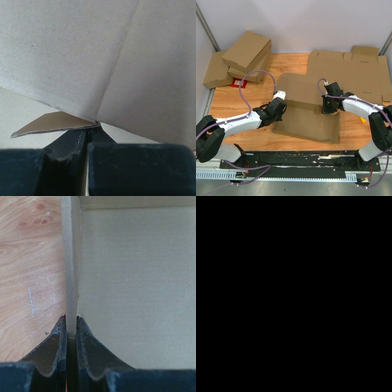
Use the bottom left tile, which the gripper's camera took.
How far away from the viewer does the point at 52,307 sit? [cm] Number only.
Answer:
17.8
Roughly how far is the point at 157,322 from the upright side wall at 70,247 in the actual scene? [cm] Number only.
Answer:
9.7
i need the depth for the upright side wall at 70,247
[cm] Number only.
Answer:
12.0
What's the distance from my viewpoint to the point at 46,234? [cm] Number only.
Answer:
16.9
